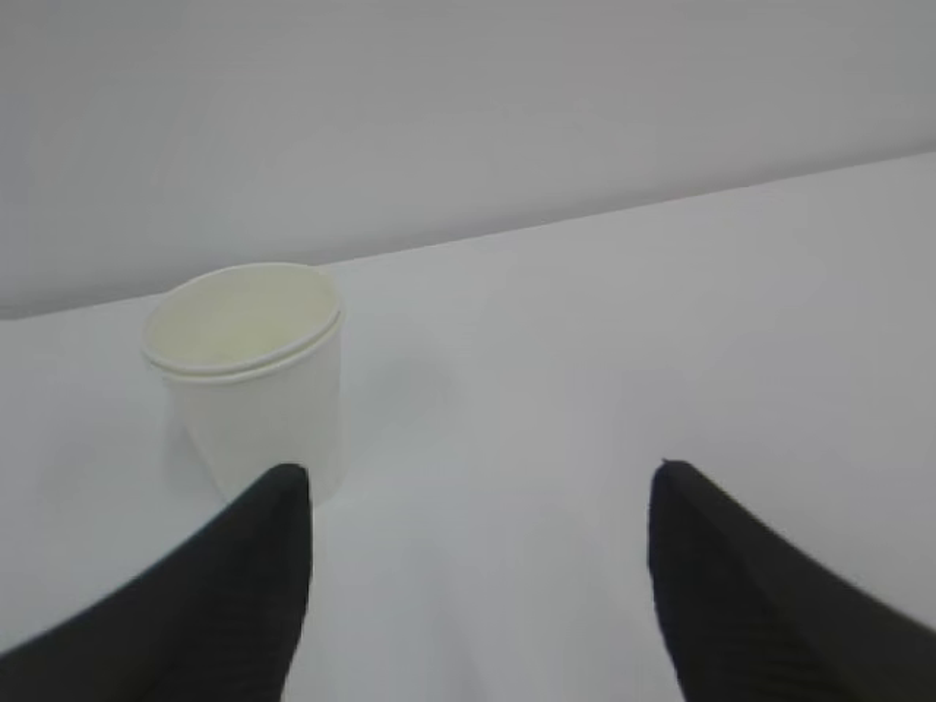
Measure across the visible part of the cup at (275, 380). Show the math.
Physical size ≈ 6.0 cm
Opposite edges: (164, 377), (338, 383)
Size in pixels = √((338 - 164)² + (383 - 377)²) = 174 px
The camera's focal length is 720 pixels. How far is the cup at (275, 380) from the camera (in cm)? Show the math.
Distance = focal length × physical size / size in pixels = 720 × 6.0 / 174 = 24.8 cm
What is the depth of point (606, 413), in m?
0.334
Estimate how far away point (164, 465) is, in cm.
31.9
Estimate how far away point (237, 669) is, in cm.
8.3
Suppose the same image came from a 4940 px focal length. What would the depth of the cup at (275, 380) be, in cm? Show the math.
Distance = focal length × physical size / size in pixels = 4940 × 6.0 / 174 = 170.3 cm
